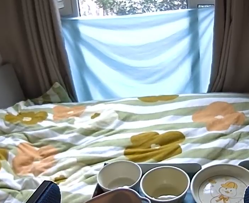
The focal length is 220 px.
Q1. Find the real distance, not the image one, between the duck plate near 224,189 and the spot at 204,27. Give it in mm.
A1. About 1324 millimetres.

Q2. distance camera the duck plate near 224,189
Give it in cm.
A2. About 47.5 centimetres.

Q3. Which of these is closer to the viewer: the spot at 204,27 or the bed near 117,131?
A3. The bed near 117,131.

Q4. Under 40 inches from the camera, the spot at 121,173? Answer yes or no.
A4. Yes.

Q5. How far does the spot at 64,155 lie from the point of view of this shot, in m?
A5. About 1.026 metres.

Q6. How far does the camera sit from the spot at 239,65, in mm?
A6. About 1365 millimetres.

